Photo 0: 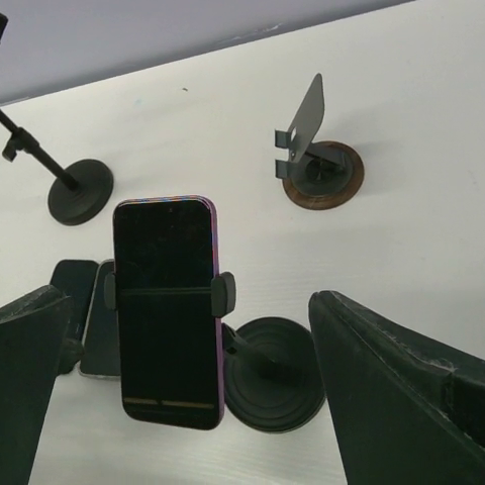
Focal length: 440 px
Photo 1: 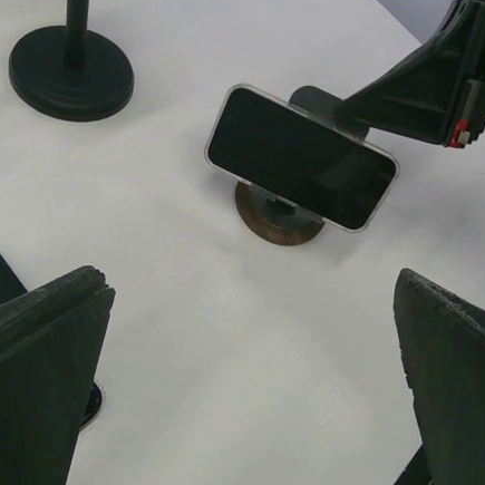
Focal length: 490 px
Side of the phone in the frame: right.
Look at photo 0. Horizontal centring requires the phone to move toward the right.
